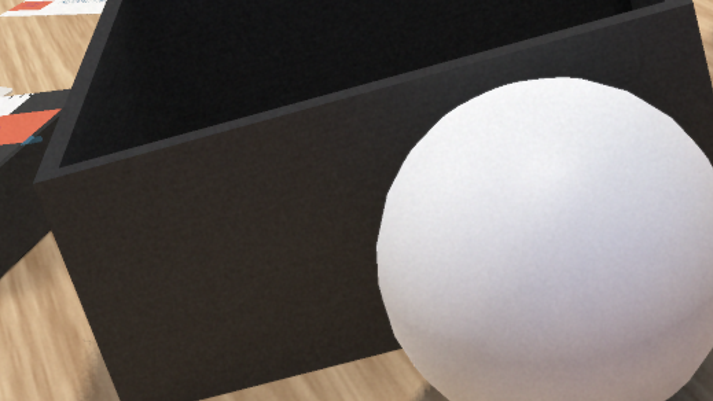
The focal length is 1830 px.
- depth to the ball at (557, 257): 12 inches
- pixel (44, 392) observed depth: 17 inches
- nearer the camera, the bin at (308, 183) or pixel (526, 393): pixel (526, 393)
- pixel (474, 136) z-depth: 13 inches
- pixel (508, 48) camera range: 15 inches
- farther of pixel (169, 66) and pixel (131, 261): pixel (169, 66)
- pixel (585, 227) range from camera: 12 inches
